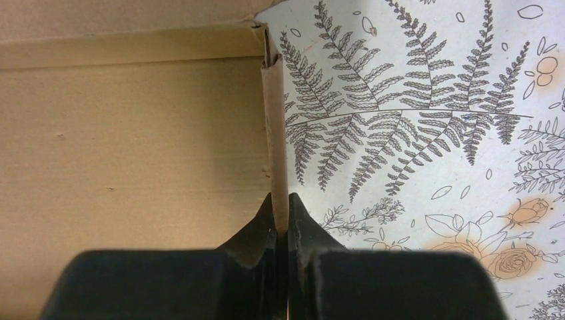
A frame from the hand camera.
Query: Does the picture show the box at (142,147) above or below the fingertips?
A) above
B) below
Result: A
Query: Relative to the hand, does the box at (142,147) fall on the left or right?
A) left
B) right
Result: A
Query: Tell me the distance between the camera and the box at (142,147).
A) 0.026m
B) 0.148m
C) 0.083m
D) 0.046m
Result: B
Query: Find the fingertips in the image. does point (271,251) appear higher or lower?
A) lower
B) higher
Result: A
